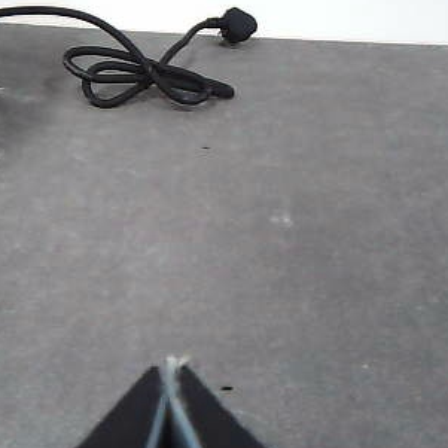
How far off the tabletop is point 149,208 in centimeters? 0.0
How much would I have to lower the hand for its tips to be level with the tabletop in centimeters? 11.3
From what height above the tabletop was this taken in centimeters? 21.0
